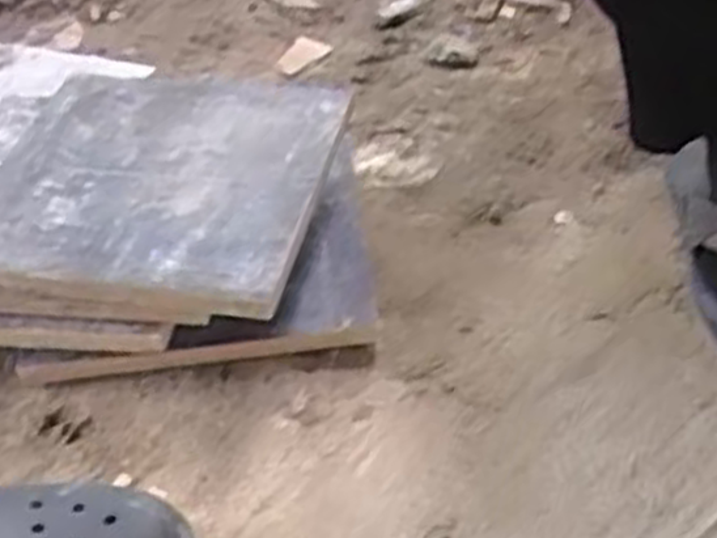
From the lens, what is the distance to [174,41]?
1108 millimetres

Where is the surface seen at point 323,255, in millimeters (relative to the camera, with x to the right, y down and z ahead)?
(-27, -10, 793)

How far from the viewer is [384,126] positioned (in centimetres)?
97.5

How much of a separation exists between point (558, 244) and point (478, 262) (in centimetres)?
7.2

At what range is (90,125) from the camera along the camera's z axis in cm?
81.9

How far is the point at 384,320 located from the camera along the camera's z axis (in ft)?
2.51

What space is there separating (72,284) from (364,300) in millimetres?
203

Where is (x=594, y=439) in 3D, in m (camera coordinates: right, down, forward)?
(0.156, 0.113, 0.686)

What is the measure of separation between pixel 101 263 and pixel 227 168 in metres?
0.13

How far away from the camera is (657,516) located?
0.64 metres

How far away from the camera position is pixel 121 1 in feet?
3.84

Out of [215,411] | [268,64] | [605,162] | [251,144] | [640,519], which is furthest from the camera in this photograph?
[268,64]

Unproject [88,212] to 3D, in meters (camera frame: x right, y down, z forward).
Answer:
(-0.192, -0.040, 0.735)

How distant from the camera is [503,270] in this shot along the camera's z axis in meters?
0.81

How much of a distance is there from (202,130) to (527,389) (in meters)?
0.32

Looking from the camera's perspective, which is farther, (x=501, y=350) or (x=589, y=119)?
(x=589, y=119)

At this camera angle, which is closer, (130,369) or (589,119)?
(130,369)

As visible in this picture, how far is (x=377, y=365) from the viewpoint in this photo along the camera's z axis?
2.406 feet

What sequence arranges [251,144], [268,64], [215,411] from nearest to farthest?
[215,411] → [251,144] → [268,64]

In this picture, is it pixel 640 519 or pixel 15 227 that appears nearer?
pixel 640 519

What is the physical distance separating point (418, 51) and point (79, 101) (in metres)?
0.41

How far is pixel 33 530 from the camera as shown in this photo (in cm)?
56.0

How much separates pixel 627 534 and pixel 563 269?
0.807ft
